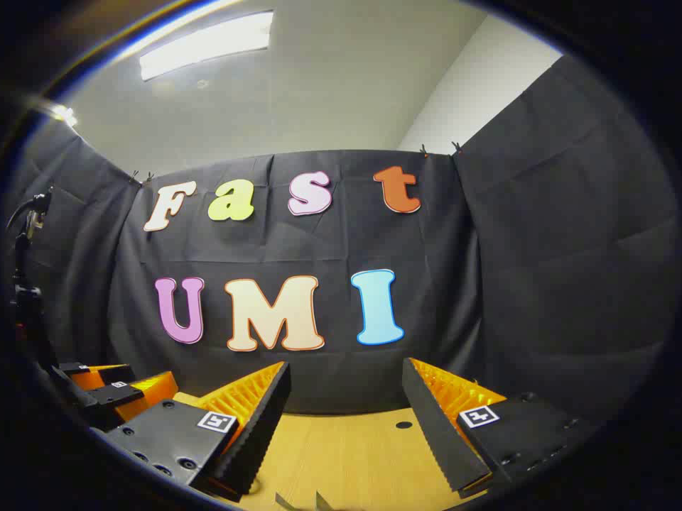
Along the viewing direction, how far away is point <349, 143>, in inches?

89.0 in

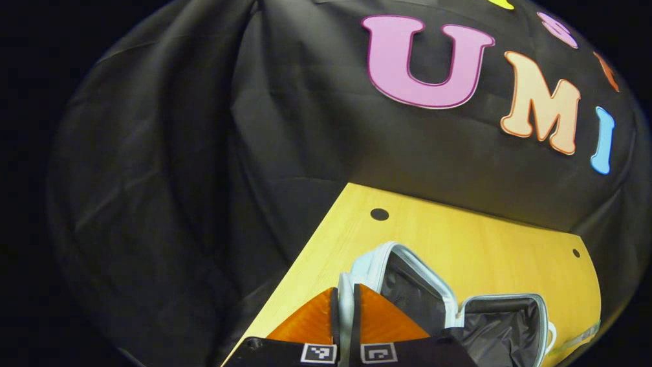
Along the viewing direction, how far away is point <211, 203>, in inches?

25.3 in

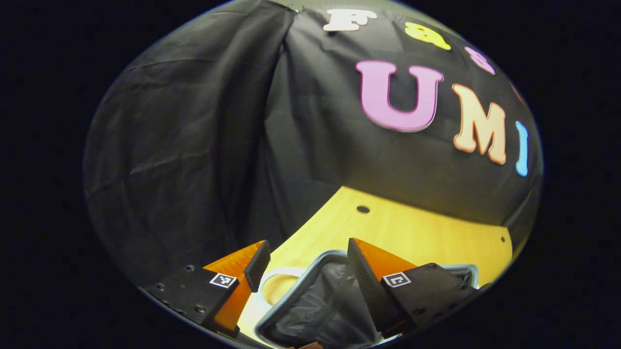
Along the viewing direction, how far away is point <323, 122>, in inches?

23.8 in

